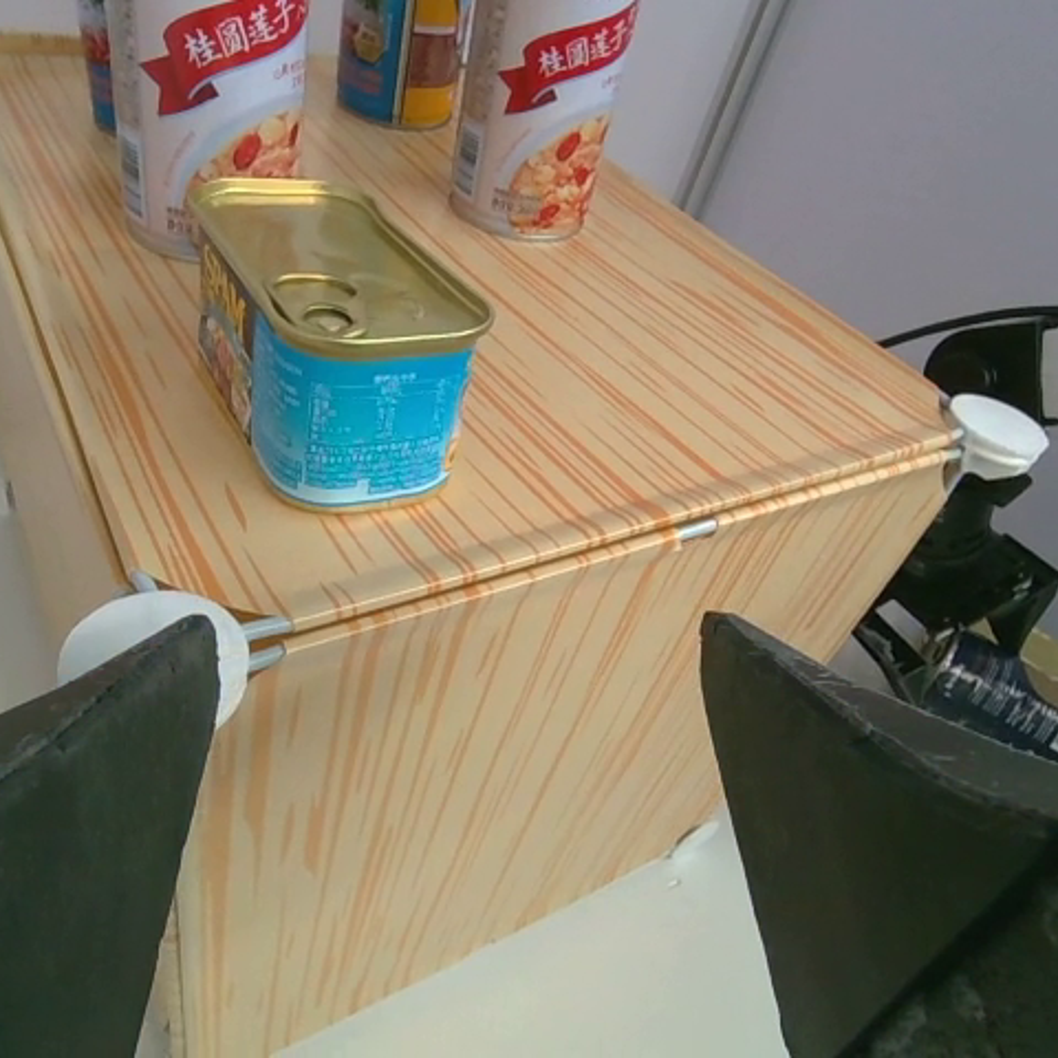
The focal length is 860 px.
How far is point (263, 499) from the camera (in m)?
0.216
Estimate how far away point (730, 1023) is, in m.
0.456
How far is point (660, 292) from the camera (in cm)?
36.1
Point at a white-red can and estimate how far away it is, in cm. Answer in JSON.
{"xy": [210, 76], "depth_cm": 27.2}
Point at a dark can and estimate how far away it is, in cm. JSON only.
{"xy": [979, 688], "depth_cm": 56.0}
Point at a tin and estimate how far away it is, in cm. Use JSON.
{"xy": [338, 336], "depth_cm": 18.6}
